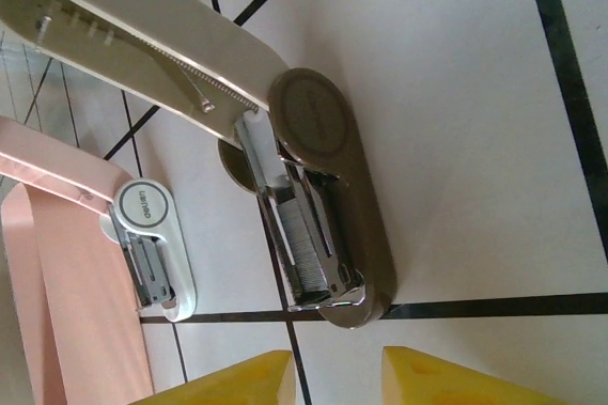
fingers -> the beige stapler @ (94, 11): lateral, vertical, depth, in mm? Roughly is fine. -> left 44, then up 71, then forward 15
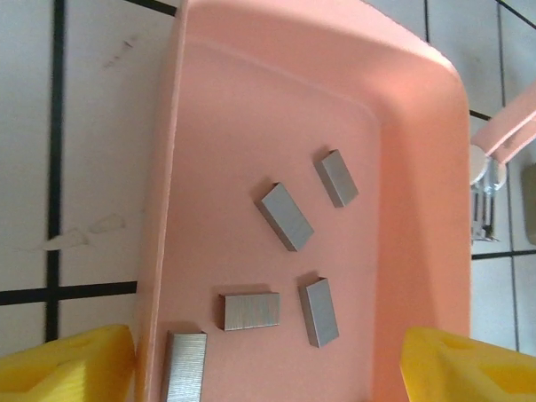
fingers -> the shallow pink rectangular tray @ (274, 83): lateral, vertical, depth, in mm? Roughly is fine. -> right 4, then up 56, then forward 91
